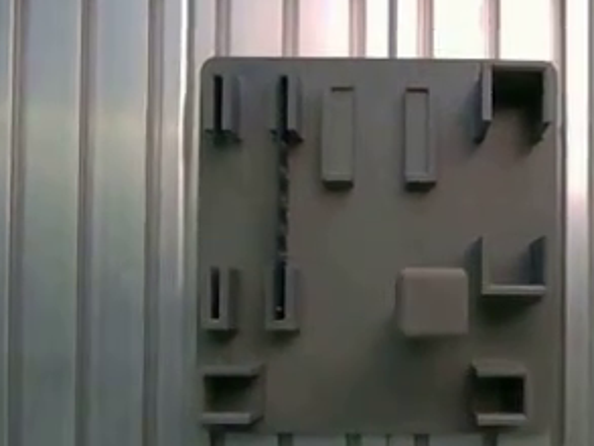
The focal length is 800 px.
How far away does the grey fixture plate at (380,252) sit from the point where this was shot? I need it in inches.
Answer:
18.1 in
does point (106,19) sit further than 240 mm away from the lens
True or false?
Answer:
true
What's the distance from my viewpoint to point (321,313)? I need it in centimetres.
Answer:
46.0 cm
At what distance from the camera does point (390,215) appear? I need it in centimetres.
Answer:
46.2 cm
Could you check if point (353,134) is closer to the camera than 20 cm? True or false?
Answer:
false
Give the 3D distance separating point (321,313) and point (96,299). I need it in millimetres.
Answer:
132 mm
